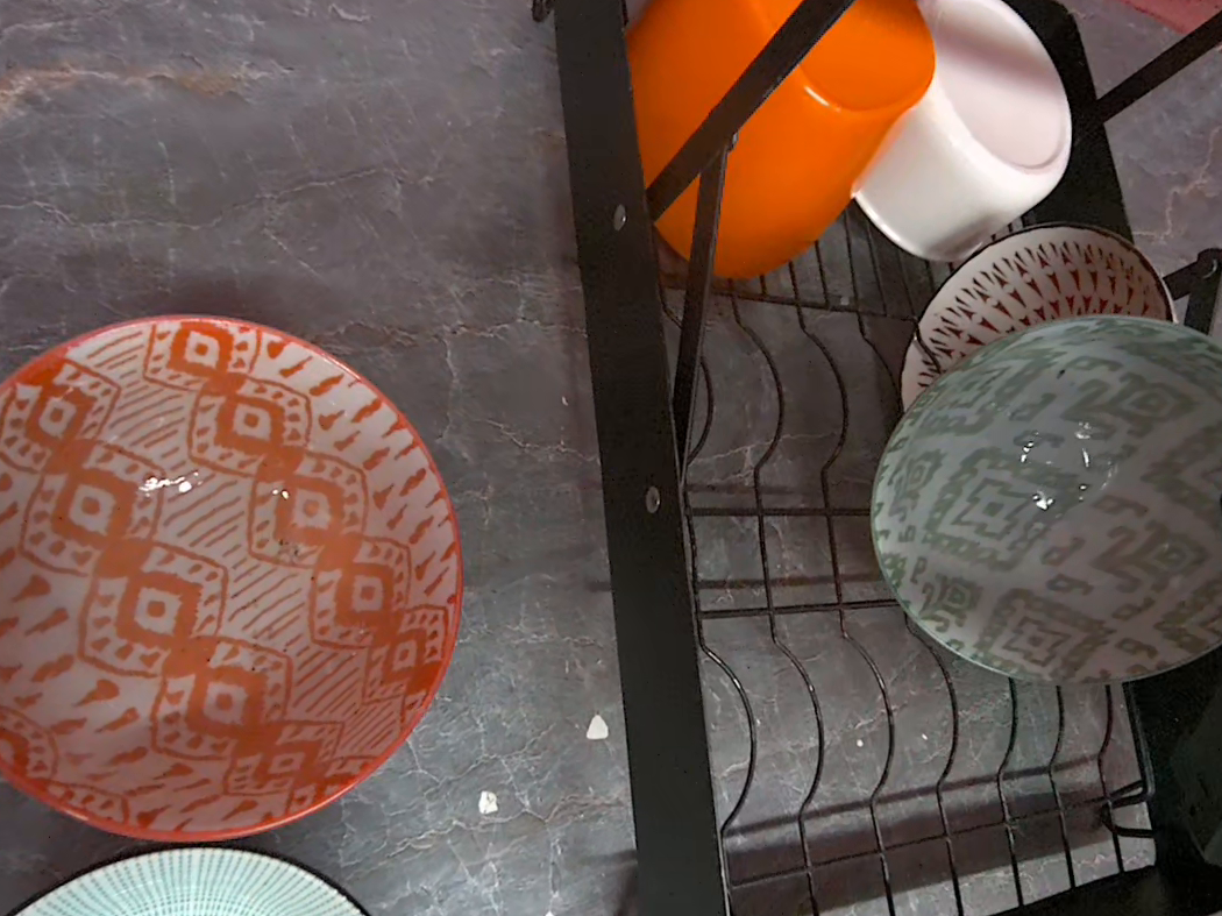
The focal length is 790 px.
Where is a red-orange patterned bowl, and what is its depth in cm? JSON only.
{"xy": [189, 562], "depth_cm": 22.5}
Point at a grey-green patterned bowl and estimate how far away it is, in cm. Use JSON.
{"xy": [1058, 466], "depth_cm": 28.7}
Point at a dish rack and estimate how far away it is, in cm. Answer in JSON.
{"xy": [887, 804], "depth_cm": 33.9}
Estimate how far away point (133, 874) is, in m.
0.185
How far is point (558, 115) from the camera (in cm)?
34.5
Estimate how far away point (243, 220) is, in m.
0.279
